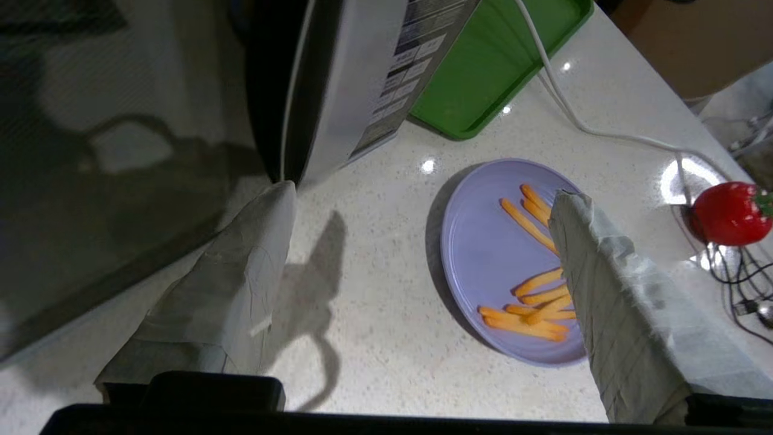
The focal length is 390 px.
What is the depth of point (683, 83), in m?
1.206
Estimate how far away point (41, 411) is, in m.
0.228
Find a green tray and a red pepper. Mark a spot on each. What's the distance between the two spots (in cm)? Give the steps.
Green tray: pixel (482, 78), depth ≈ 43.3 cm
Red pepper: pixel (728, 212), depth ≈ 42.6 cm
Difference in the image plane ≈ 31.0 cm
Depth difference = 43.3 - 42.6 = 0.7 cm
Total distance = sqrt(difference in the image plane^2 + depth difference^2) = sqrt(31.0^2 + 0.7^2) = 31.0 cm
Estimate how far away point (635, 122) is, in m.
0.492
